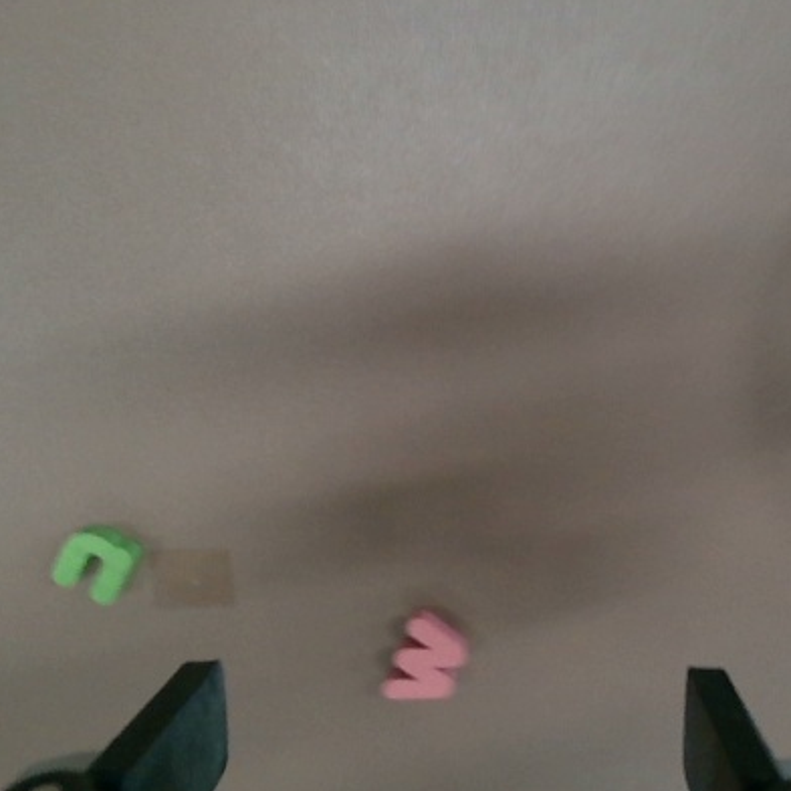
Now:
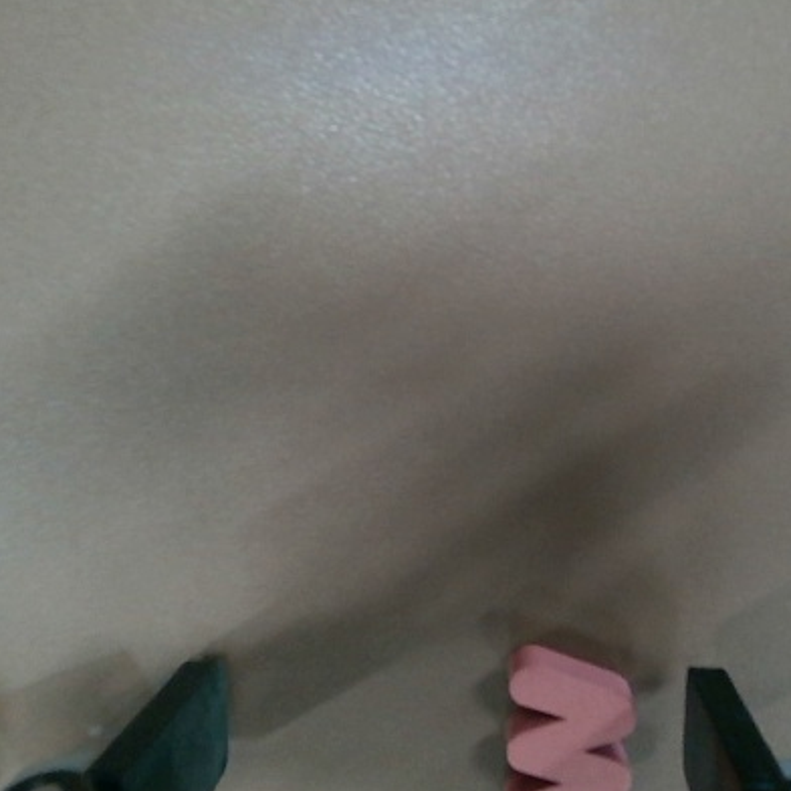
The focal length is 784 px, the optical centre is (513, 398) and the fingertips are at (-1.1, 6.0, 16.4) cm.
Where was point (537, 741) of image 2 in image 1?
[414, 656]
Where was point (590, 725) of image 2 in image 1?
[441, 656]
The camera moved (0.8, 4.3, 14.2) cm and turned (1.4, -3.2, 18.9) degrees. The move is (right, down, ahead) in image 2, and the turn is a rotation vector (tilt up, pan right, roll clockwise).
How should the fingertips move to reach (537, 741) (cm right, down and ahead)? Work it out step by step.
Match in image 1: (414, 656)
Lens distortion: small
Without the rotation = (414, 656) rotated by (-1.4, 3.2, -18.9) degrees = (549, 688)
Shift in y = 688 − 741 = -53 px
Pixels from centre = 688 − 398 = 290 px
Depth = (focal length × move down − pixels from centre × move ahead) / shift = (784 × 4.3 − 290 × 14.2) / (-53) = (3371.2 − 4118) / (-53) = -746.8 / (-53) = 14.1 cm
Right of the camera = (x − centre x) × depth / focal length = (537 − 513) × 14.1 / 784 = 0.4 cm
Down from the camera = (y − centre y) × depth / focal length = (741 − 398) × 14.1 / 784 = 6.2 cm
From the fingertips = (right, down, depth) − fingertips = (0.4, 6.2, 14.1) − (-1.1, 6.0, 16.4) = (1.5, 0.2, -2.3) cm
Between the fingers? yes
